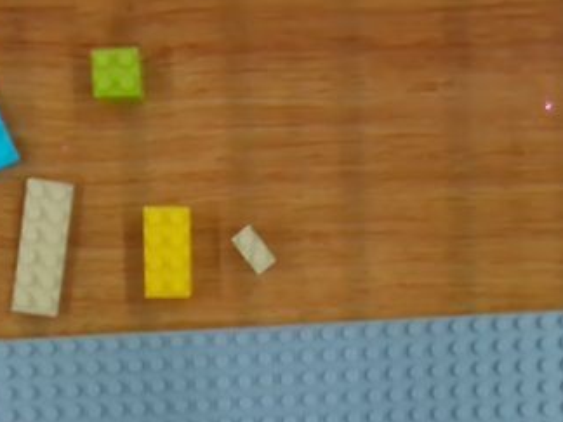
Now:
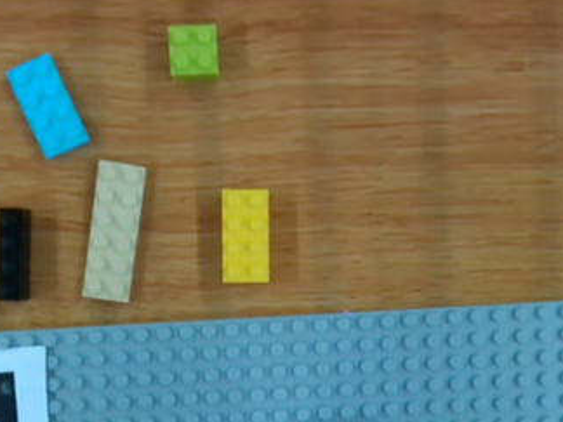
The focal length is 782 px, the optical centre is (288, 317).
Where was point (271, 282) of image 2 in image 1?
[193, 297]
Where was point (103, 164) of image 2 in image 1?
[32, 182]
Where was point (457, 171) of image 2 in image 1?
[374, 189]
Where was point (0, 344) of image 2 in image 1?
out of view
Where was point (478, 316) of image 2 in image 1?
[394, 330]
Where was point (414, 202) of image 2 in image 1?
[332, 219]
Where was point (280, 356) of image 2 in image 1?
[203, 369]
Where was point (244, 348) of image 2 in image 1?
[167, 360]
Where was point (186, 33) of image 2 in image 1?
[108, 57]
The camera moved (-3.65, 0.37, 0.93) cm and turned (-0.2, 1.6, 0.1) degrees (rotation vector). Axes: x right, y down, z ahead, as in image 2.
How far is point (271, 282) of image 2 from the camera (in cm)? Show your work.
Same point in image 1: (193, 297)
Lens distortion: small
Without the rotation = (193, 297) rotated by (0.2, -1.6, -0.1) degrees = (171, 294)
Disparity in x = 171 - 271 = -100 px
Pixels from centre = 171 - 288 = -117 px
Depth = (focal length × move right - pixels from centre × move ahead) / disparity = (782 × (-3.65) - (-117) × 0.93) / (-100) = (-2854.3 - (-108.81)) / (-100) = -2745.49 / (-100) = 27.5 cm
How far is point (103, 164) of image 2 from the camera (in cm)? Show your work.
Same point in image 1: (32, 182)
Lens distortion: small
Without the rotation = (32, 182) rotated by (0.2, -1.6, -0.1) degrees = (7, 178)
Disparity in x = 7 - 103 = -96 px
Pixels from centre = 7 - 288 = -281 px
Depth = (focal length × move right - pixels from centre × move ahead) / disparity = (782 × (-3.65) - (-281) × 0.93) / (-96) = (-2854.3 - (-261.33)) / (-96) = -2592.97 / (-96) = 27.0 cm
